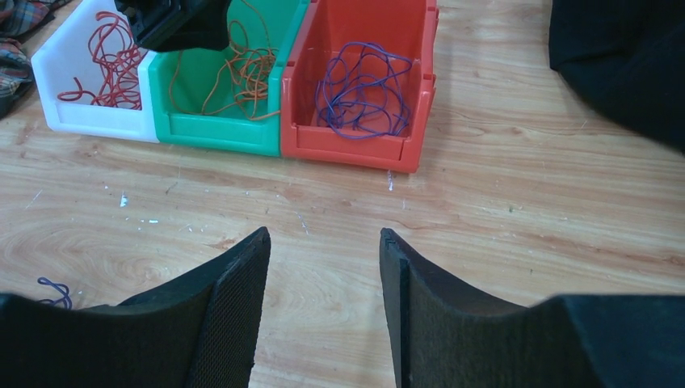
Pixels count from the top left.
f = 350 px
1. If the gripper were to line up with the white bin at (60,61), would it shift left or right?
left
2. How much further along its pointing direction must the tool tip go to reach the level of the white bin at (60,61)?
23 cm
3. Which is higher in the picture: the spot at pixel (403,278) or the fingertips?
the fingertips
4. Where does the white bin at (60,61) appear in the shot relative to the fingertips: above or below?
above
